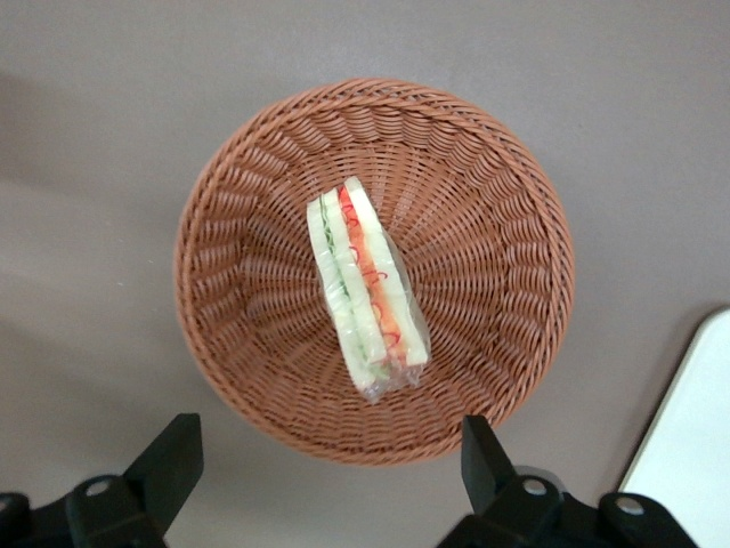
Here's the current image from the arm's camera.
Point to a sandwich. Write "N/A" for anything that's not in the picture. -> (365, 292)
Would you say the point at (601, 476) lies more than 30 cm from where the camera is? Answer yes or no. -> yes
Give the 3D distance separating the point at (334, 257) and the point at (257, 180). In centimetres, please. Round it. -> 9 cm
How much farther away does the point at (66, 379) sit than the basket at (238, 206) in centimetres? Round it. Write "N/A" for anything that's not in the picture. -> 7 cm
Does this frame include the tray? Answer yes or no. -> yes
